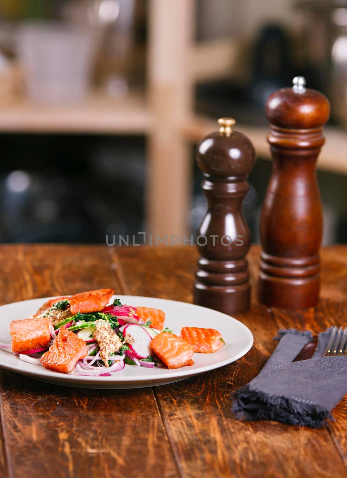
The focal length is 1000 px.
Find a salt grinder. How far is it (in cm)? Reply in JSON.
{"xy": [293, 199], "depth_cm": 97.9}
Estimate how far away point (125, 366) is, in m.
0.786
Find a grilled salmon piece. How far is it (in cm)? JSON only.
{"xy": [64, 352], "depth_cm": 76.3}
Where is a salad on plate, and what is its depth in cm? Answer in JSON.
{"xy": [105, 336], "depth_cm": 78.2}
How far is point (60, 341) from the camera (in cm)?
77.5
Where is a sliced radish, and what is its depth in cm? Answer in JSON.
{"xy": [123, 314], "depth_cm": 81.1}
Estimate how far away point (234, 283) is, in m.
0.962
